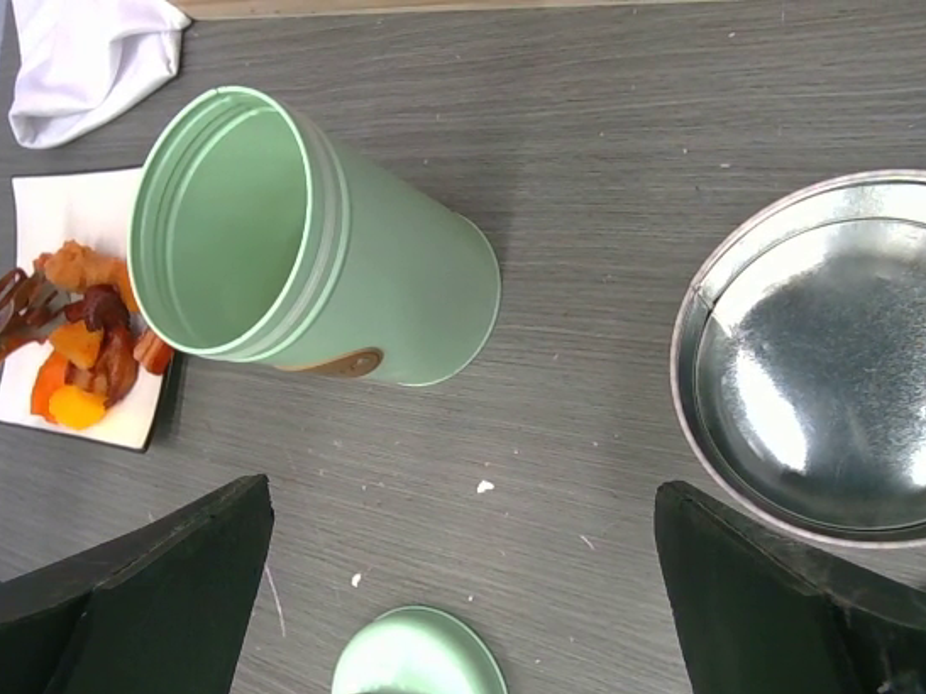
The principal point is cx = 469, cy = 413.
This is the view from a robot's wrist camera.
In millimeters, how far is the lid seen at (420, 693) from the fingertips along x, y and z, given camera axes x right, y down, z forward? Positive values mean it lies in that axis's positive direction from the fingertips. (-24, 132, 207)
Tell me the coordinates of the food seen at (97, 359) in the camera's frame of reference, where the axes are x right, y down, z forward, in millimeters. (-267, -39, 473)
